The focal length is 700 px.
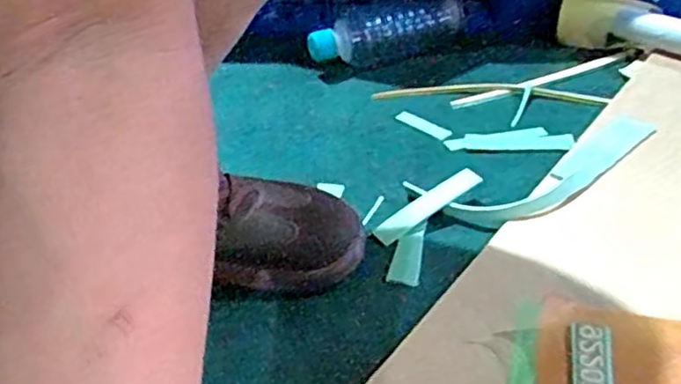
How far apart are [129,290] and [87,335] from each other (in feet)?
0.06

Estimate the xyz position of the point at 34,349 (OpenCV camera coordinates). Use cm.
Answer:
(-9.2, 4.7, 21.0)

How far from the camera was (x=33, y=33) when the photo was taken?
22.3cm

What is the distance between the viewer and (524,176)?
0.59 m

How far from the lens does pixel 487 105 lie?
671mm

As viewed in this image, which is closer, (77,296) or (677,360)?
(77,296)

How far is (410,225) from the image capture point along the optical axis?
52.5 centimetres

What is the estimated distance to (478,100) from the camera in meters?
0.68

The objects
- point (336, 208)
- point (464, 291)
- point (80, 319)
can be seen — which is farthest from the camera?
point (336, 208)

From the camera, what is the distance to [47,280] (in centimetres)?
21.1

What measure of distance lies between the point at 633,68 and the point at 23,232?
25.16 inches

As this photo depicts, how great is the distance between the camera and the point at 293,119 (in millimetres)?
677

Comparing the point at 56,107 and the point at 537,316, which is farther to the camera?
the point at 537,316

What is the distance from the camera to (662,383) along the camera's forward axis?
0.38 metres

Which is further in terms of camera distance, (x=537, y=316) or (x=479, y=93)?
(x=479, y=93)

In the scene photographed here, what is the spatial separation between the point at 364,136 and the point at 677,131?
0.29 meters

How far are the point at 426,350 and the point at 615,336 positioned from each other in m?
0.11

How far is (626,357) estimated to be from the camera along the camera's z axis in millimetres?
395

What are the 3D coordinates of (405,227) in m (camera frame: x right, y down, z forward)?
(0.048, 0.027, 0.522)

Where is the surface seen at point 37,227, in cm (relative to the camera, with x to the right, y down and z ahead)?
(-9.3, 1.1, 21.5)

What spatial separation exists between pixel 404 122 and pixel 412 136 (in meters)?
0.02

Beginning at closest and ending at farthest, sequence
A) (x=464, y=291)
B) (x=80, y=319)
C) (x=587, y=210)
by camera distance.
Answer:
(x=80, y=319), (x=464, y=291), (x=587, y=210)

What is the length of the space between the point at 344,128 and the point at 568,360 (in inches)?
13.40
